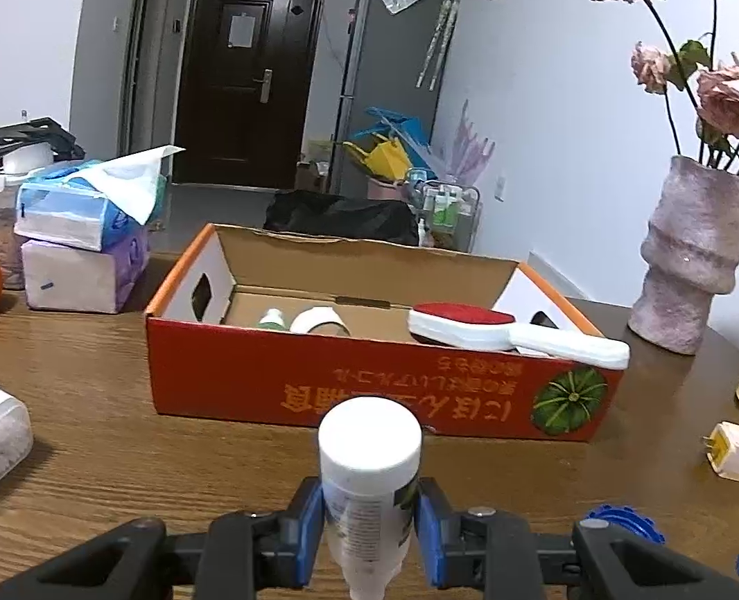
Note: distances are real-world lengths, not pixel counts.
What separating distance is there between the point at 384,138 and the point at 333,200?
1.209 m

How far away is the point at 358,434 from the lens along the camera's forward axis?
11.6cm

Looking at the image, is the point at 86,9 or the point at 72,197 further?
the point at 86,9

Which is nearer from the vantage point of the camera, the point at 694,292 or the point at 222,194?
the point at 694,292

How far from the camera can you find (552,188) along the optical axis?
4.974 ft

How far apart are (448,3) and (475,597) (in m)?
3.124

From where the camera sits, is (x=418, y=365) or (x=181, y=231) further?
(x=181, y=231)

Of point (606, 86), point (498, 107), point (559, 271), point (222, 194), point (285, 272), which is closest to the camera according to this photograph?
point (285, 272)

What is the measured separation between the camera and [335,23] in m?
4.171

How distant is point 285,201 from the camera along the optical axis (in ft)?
5.055

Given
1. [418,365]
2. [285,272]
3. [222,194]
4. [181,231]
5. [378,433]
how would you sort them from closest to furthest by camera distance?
[378,433]
[418,365]
[285,272]
[181,231]
[222,194]

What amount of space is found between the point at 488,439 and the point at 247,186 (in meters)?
4.638

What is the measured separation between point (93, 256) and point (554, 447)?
0.415 metres

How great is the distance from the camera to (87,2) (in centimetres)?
207.7

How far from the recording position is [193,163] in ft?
14.795

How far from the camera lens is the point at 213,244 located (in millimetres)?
474

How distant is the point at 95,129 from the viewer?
2651 mm

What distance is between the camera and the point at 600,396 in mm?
347

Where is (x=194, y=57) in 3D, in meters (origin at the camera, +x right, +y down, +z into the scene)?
(-1.550, -2.218, 4.126)

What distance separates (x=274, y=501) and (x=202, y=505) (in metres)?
0.040

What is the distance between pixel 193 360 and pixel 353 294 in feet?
0.847

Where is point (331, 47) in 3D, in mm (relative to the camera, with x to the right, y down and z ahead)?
(-341, -2285, 4271)

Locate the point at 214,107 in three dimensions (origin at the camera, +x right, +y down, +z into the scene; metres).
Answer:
(-1.385, -1.770, 4.337)
